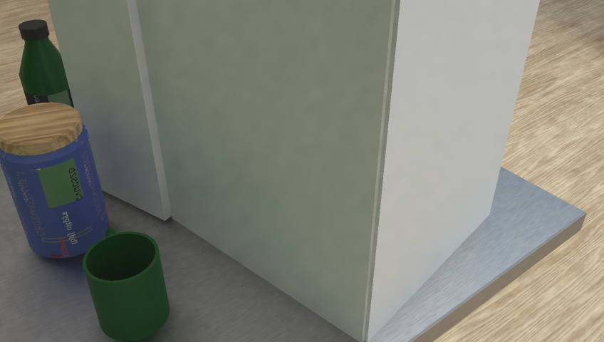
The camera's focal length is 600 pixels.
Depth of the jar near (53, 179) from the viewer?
57.2 centimeters
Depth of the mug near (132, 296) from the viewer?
51.7 centimeters
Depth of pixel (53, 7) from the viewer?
59.8 centimeters
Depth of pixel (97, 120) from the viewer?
65.5 centimeters
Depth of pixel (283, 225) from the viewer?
54.5 centimeters
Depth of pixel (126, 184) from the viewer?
68.9 centimeters
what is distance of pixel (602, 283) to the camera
146.6 centimeters
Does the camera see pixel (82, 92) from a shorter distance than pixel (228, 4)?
No
